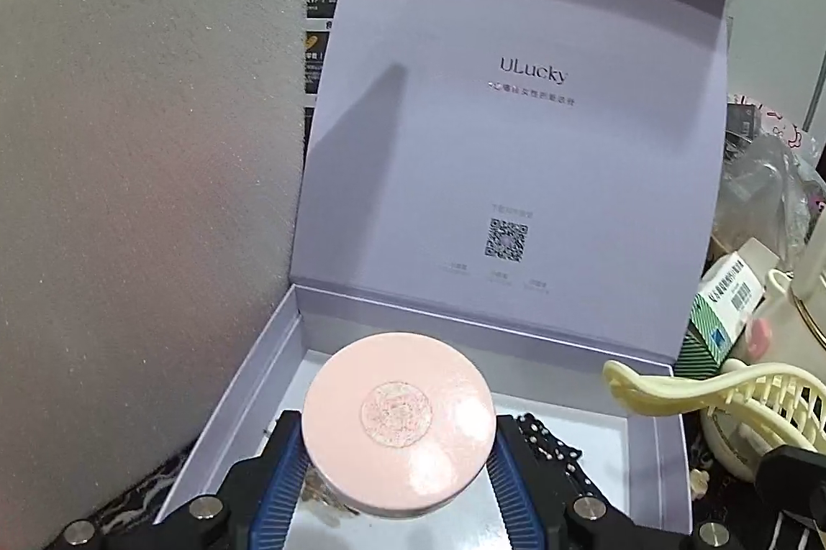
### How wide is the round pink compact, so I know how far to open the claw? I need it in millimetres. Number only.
49

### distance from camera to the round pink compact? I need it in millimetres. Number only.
110

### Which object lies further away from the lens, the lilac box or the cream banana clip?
lilac box

